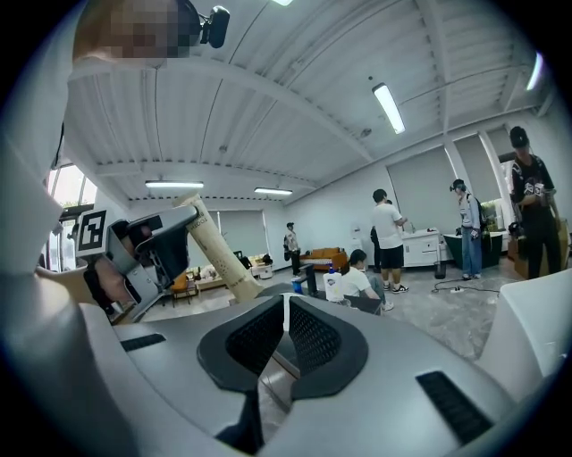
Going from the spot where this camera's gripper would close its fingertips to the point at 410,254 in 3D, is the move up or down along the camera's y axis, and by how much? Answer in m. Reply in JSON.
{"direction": "down", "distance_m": 0.448}

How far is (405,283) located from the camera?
1808mm

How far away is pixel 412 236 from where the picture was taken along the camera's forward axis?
208.2 cm

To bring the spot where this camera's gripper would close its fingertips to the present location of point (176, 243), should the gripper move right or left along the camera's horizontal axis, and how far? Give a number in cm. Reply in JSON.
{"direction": "left", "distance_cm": 17.2}

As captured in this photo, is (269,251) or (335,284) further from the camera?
(269,251)

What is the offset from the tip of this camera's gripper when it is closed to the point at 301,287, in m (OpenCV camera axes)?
(0.101, 0.333, 0.747)

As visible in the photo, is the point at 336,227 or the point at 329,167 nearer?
the point at 329,167

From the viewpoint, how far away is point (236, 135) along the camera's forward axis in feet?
5.86

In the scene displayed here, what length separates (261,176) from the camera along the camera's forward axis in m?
3.02

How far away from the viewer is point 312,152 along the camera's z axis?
258.5 centimetres

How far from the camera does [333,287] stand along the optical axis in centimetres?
61.0

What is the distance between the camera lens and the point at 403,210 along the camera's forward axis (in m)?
2.58

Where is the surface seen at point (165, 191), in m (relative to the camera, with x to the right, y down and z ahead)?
(-3.186, -1.007, 2.768)

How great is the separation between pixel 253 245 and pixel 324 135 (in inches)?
153.69

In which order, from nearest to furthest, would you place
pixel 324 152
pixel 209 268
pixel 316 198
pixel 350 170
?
pixel 324 152
pixel 350 170
pixel 209 268
pixel 316 198

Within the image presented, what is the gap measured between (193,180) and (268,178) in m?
1.81

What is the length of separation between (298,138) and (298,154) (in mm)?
488

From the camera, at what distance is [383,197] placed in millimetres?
1663

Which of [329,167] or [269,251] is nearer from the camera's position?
[329,167]

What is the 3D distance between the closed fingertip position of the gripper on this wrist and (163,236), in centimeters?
17.7

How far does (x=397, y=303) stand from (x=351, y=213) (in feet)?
8.58

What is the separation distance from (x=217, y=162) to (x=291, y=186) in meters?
2.43

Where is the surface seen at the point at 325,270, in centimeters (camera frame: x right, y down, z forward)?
(113.5, 122.2, 383.4)

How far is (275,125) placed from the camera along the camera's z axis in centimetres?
175.1

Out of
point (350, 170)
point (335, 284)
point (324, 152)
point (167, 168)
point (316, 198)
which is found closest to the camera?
point (335, 284)

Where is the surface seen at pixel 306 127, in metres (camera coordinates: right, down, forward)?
(0.302, -1.668, 1.875)

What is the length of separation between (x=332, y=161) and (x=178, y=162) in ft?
10.89
